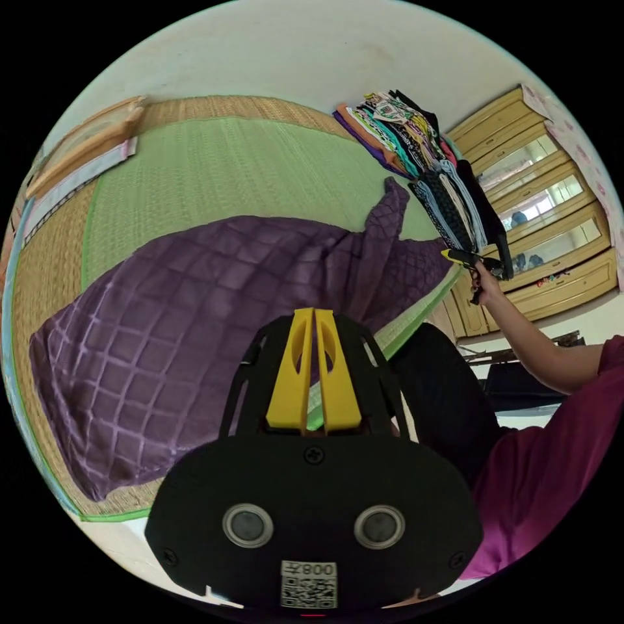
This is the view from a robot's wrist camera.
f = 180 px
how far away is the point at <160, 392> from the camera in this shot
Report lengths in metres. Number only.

0.142

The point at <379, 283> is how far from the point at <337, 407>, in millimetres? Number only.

302

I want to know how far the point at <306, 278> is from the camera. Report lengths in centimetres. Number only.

24.4

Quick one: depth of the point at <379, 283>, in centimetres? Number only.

32.9

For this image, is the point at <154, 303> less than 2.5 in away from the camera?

no

